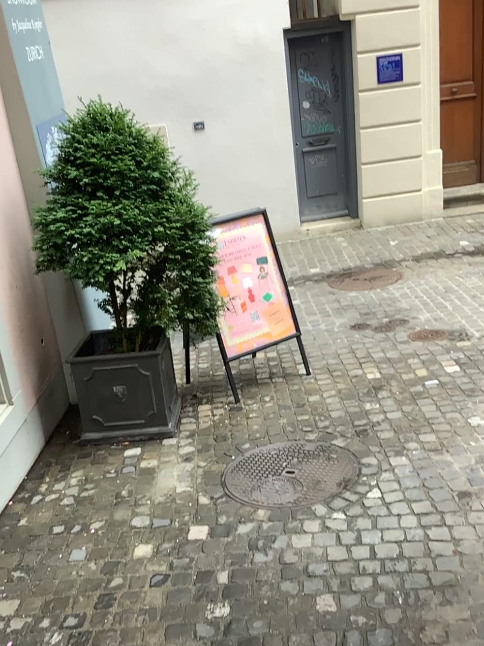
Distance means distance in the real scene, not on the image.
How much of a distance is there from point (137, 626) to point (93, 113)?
8.81 ft

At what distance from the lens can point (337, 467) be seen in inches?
157

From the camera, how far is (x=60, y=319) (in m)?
4.99

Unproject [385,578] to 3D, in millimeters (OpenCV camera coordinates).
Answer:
(573, 1020, 3103)

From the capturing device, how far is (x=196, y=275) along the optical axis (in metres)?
4.66

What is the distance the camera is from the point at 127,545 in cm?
353

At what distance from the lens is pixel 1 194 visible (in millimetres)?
4312

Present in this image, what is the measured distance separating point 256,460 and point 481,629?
1.65 meters

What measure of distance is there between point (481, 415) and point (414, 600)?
159 cm

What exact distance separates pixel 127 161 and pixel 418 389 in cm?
216

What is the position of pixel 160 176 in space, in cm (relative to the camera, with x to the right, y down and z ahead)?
(-45, -81, 440)

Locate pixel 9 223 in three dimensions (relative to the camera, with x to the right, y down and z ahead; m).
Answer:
(-1.28, -0.54, 4.38)

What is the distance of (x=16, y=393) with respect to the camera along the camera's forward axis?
4.20m

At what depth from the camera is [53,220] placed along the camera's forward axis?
438 cm

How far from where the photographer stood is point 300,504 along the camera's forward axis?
12.1 ft

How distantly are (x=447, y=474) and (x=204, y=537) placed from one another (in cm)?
122

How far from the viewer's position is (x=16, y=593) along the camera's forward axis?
3.30 metres
